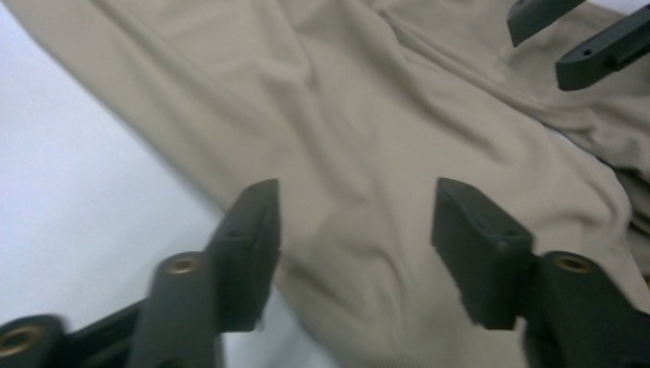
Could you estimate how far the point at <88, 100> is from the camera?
That's 6.5 in.
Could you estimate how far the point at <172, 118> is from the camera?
That's 6.4 in.
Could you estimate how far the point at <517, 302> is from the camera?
That's 2.8 in.
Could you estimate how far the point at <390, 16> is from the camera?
That's 8.4 in.
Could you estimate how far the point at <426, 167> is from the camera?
That's 6.2 in.
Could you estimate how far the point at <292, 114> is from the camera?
That's 6.5 in.
